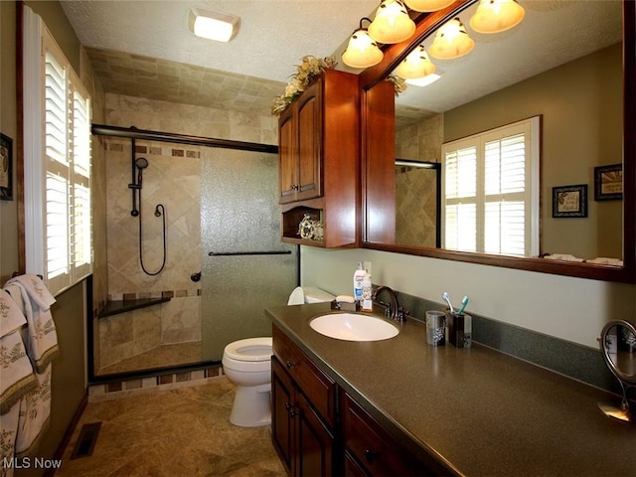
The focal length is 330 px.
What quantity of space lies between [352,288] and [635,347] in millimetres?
1421

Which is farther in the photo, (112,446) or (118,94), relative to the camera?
(118,94)

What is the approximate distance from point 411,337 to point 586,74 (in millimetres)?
995

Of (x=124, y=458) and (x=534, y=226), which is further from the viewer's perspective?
(x=124, y=458)

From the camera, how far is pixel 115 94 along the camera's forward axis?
10.0 ft

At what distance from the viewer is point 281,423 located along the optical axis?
5.41 ft

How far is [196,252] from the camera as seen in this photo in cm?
343

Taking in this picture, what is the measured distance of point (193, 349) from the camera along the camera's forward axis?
3186mm

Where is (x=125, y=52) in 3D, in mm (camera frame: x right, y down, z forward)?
(-1350, -1308, 2320)

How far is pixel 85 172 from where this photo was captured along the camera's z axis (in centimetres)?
213

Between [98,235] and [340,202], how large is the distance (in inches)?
84.5

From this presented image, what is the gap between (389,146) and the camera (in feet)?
5.70

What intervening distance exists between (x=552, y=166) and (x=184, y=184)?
318 cm

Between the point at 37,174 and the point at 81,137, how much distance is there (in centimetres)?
80

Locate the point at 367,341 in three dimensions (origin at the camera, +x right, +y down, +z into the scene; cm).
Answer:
(19, 40, 128)

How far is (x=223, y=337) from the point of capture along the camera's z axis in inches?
111

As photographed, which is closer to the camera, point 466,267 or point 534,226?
point 534,226

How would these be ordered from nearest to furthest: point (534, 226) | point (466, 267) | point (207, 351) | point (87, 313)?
point (534, 226)
point (466, 267)
point (87, 313)
point (207, 351)

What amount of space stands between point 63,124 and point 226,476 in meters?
1.99

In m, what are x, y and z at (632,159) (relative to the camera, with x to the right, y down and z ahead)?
(0.76, -0.19, 0.79)

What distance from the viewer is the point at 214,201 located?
2812 millimetres

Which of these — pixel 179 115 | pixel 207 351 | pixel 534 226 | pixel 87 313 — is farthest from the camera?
pixel 179 115

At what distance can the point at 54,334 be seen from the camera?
1255 millimetres
